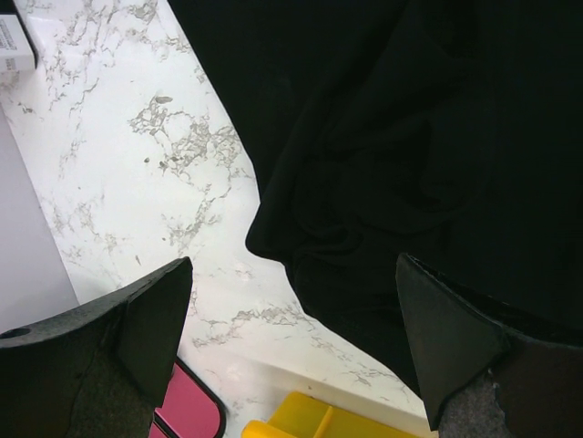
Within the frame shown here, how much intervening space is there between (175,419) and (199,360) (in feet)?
0.203

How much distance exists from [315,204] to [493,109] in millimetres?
100

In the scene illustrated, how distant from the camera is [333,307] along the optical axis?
22.5 centimetres

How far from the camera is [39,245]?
18.03 inches

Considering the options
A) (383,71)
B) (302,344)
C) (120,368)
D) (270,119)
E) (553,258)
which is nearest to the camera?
(120,368)

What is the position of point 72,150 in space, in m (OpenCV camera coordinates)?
(-0.236, -0.074, 0.371)

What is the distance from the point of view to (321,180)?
21.0 cm

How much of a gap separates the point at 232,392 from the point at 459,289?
359 mm

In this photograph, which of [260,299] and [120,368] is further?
[260,299]

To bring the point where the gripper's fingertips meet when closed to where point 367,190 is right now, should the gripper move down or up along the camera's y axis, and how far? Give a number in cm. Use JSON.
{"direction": "up", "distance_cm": 3.5}

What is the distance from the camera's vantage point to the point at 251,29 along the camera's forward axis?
21.7cm

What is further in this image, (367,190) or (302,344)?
(302,344)

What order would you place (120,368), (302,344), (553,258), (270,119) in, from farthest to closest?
1. (302,344)
2. (270,119)
3. (553,258)
4. (120,368)

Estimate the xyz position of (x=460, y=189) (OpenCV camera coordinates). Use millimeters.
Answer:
(82, -15, 177)

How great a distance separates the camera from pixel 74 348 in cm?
7.1

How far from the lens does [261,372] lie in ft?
1.165

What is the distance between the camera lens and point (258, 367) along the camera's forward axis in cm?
35.5

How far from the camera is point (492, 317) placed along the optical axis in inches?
3.28

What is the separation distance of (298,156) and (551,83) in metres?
0.123

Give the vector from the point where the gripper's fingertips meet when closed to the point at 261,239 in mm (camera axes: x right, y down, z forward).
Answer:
(-20, -7, 72)

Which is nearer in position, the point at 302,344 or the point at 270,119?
the point at 270,119

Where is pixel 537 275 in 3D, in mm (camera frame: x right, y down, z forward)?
(130, 30, 191)

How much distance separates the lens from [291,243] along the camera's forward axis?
219 mm

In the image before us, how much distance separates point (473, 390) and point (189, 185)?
268mm

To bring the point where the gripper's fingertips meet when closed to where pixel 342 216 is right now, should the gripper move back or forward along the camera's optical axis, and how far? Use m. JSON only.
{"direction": "forward", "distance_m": 0.053}

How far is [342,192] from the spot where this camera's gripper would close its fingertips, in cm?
7.2

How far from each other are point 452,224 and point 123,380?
175mm
